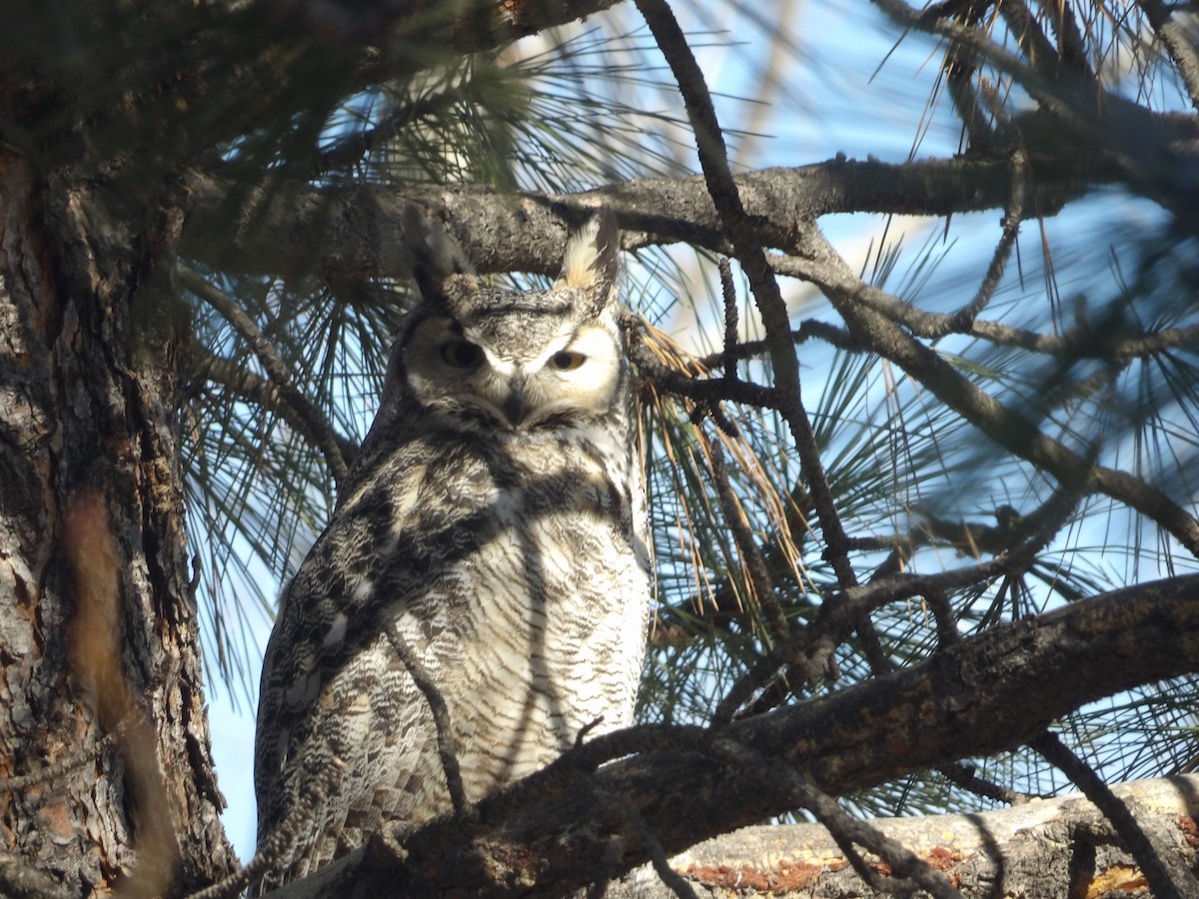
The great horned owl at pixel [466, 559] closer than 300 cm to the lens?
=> Yep.
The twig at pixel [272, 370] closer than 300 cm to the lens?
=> Yep.
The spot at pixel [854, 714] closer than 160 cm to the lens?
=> Yep.
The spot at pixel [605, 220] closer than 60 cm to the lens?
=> Nope.
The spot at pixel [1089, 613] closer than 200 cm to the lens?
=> Yep.
